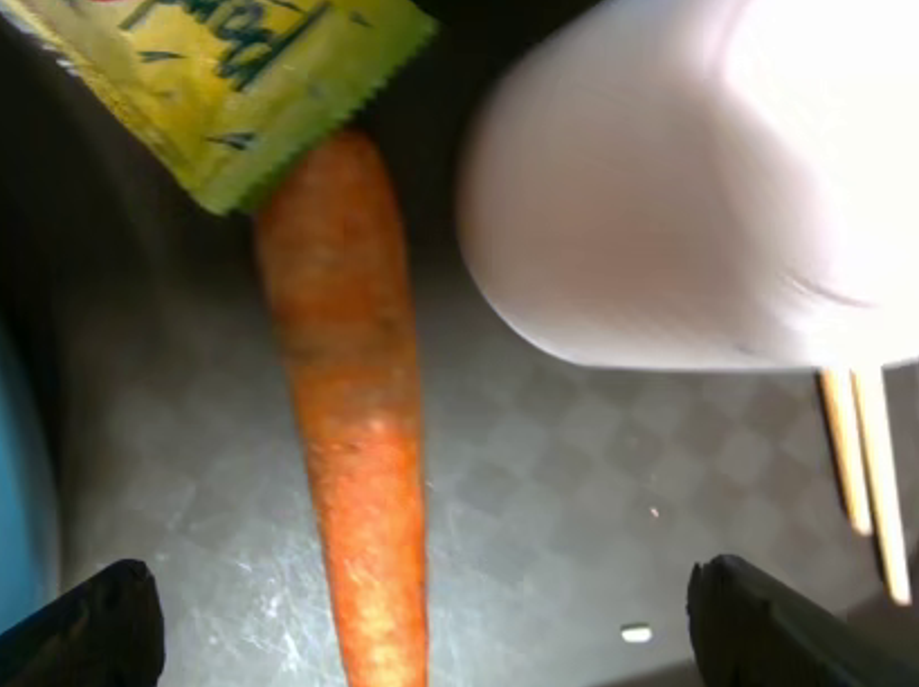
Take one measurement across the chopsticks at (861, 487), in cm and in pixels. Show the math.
Actual size: about 1.3 cm
Edge pixels: (841, 490), (894, 483)
Size in pixels = sqrt((894 - 841)^2 + (490 - 483)^2) = 53 px
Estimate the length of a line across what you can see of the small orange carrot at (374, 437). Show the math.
Actual size: about 2.3 cm
Edge pixels: (307, 452), (421, 428)
Size in pixels = sqrt((421 - 307)^2 + (452 - 428)^2) = 116 px
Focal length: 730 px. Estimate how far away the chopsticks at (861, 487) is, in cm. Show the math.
Distance = focal length * actual size / size in pixels = 730 * 1.3 / 53 = 17.9 cm
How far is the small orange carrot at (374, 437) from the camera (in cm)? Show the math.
Distance = focal length * actual size / size in pixels = 730 * 2.3 / 116 = 14.5 cm
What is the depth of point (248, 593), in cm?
16.4
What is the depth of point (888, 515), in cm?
17.8
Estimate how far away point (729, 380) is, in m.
0.173
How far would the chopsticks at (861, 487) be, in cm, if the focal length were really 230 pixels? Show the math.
Distance = focal length * actual size / size in pixels = 230 * 1.3 / 53 = 5.6 cm
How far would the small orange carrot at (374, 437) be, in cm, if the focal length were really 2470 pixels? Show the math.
Distance = focal length * actual size / size in pixels = 2470 * 2.3 / 116 = 49.0 cm
